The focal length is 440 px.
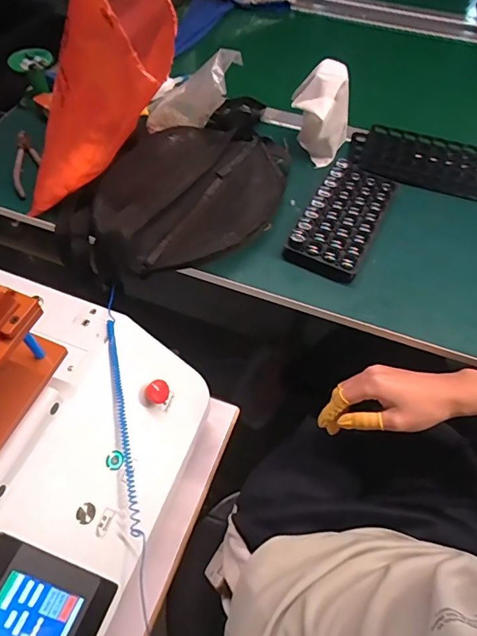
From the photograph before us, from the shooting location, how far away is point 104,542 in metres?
0.488

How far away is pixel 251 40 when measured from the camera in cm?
106.6

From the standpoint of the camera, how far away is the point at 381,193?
0.628 metres

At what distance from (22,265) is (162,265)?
128.6 cm

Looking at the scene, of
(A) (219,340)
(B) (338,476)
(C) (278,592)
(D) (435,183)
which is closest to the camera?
(C) (278,592)

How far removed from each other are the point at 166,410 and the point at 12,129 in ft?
1.741

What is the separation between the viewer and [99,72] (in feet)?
1.565

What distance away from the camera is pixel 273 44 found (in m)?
1.086

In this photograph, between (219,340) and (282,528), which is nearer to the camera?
(282,528)

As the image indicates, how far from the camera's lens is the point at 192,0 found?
100.0cm

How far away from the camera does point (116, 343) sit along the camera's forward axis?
531 millimetres

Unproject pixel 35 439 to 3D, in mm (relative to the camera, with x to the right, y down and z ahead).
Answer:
(-211, 126, 456)

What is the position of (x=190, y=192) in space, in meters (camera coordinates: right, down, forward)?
(-0.068, -0.178, 0.611)

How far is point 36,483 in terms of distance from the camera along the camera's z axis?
0.454m

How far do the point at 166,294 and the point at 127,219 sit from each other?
0.643m

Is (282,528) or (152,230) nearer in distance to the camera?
(282,528)

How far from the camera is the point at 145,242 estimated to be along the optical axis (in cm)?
58.5

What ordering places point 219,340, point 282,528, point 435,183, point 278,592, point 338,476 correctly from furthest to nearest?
point 219,340
point 435,183
point 338,476
point 282,528
point 278,592

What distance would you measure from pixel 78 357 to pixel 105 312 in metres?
0.067

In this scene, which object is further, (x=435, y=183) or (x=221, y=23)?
(x=221, y=23)

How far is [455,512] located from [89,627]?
431 mm

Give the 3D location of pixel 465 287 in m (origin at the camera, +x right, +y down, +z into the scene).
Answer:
(0.285, -0.039, 0.558)

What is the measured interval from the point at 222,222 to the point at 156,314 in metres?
0.714
